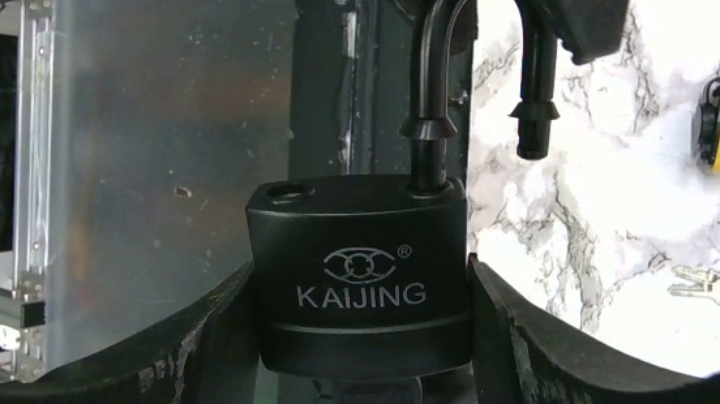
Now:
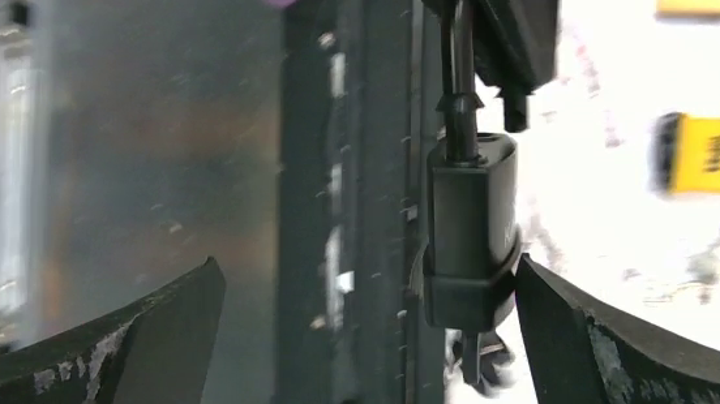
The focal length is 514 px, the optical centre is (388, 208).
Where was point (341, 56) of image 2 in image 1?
[353, 16]
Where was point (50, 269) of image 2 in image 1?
[75, 231]
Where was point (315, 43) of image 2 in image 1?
[329, 0]
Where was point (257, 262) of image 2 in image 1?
hidden
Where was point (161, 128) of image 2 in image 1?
[176, 91]
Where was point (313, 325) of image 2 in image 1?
hidden
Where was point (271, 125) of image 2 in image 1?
[284, 89]
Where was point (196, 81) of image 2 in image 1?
[210, 42]
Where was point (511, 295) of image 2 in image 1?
moved
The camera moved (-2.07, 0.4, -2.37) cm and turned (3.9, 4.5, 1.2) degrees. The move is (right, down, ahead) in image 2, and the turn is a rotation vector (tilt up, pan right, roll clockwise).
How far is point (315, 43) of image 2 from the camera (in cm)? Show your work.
In image 1: (329, 0)
Lens distortion: small
Corrected for the turn = (329, 0) rotated by (-3.9, -4.5, -1.2) degrees = (286, 39)
Parallax in x = 286 − 315 = -29 px
Pixels from centre = 286 − 388 = -102 px
Depth = (focal length × move right − pixels from centre × move ahead) / parallax = (514 × (-2.07) − (-102) × (-2.37)) / (-29) = (-1063.98 − 241.74) / (-29) = -1305.72 / (-29) = 45.0 cm
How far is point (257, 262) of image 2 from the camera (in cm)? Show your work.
In image 1: hidden, so can't triangulate
Depth by eye ≈ 46.1 cm
